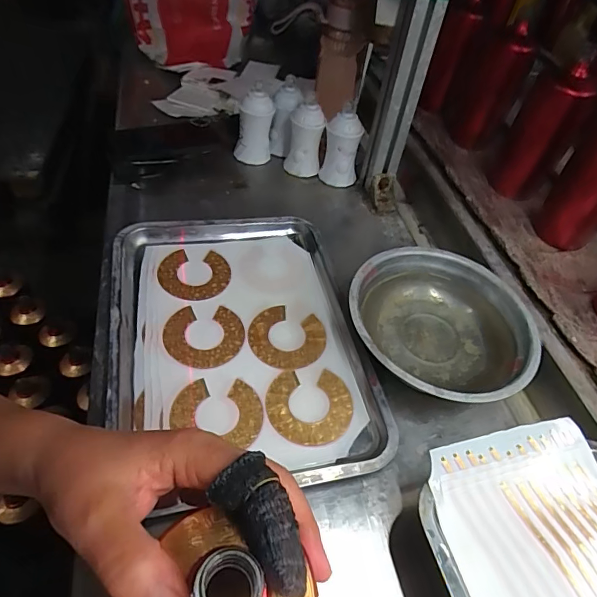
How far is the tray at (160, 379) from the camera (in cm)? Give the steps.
Endpoints: (104, 423), (397, 425)
Physical size: about 31.5 cm
Size in pixels = sqrt((397 - 104)^2 + (425 - 423)^2) = 293 px
Focal length: about 430 px
Distance from the camera = focal length * physical size / size in pixels = 430 * 31.5 / 293 = 46.2 cm
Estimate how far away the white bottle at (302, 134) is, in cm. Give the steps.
Endpoints: (311, 99), (299, 178)
Physical size: about 12.3 cm
Size in pixels = sqrt((311 - 299)^2 + (178 - 99)^2) = 80 px
Distance from the camera = focal length * physical size / size in pixels = 430 * 12.3 / 80 = 66.1 cm
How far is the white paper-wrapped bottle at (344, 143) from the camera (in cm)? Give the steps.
Endpoints: (348, 108), (335, 187)
Physical size: about 12.3 cm
Size in pixels = sqrt((348 - 335)^2 + (187 - 108)^2) = 80 px
Distance from the camera = focal length * physical size / size in pixels = 430 * 12.3 / 80 = 66.1 cm
